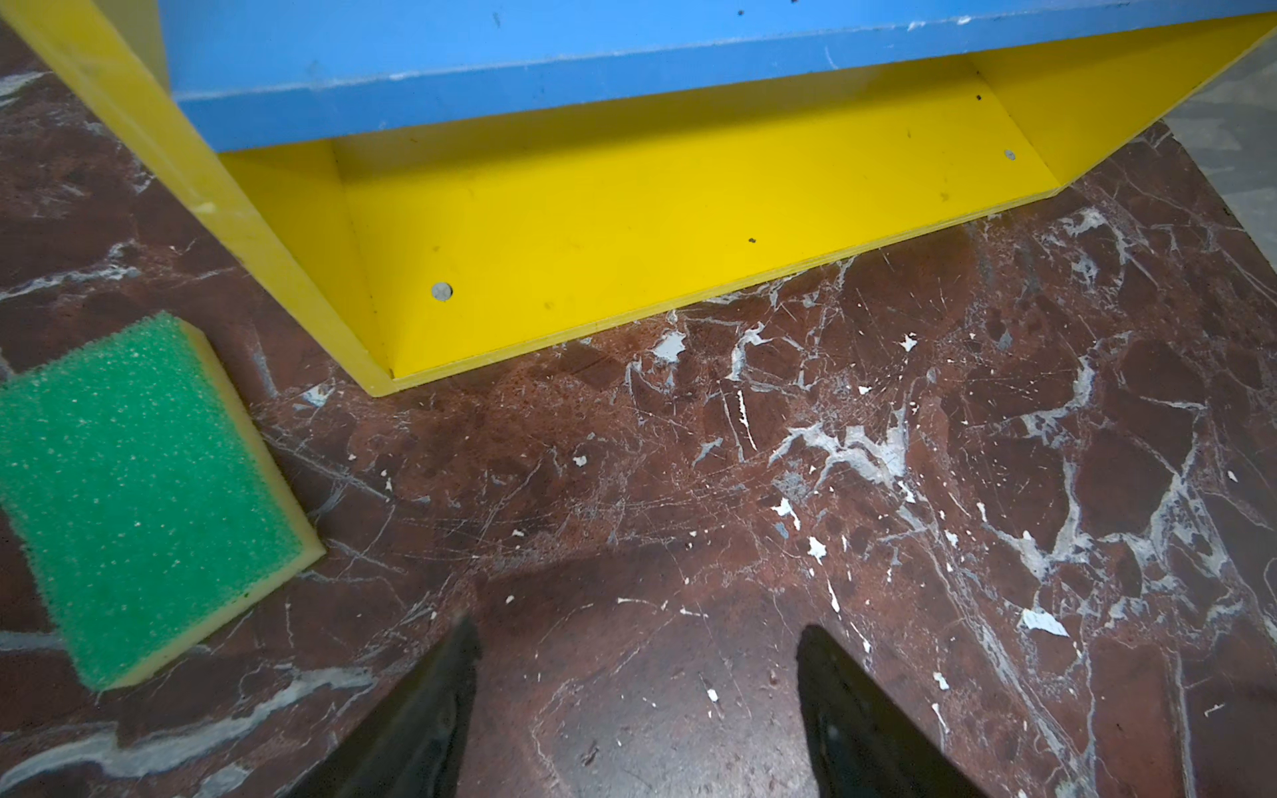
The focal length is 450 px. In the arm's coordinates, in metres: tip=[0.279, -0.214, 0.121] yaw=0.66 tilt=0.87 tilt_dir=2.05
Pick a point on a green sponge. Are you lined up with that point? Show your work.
Green sponge: pixel (157, 517)
Going straight down, the gripper lands at: (579, 623)
Offset right in the picture ≈ -0.157 m
Offset up in the picture ≈ 0.037 m
Picture right, in the arm's axes = (cos(yaw), sin(yaw)) = (cos(0.66), sin(0.66)) = (0.790, 0.613)
Picture up, in the arm's axes = (-sin(yaw), cos(yaw)) = (-0.613, 0.790)
Move = offset right × picture right + offset up × picture up = -0.157 × (0.790, 0.613) + 0.037 × (-0.613, 0.790) = (-0.147, -0.067) m
Target = tip + move = (0.279, -0.214) + (-0.147, -0.067) = (0.132, -0.281) m
Length of the move = √((-0.147)² + (-0.067)²) = 0.162 m
Lined up (within 0.02 m)? 0.162 ≥ 0.02, so no
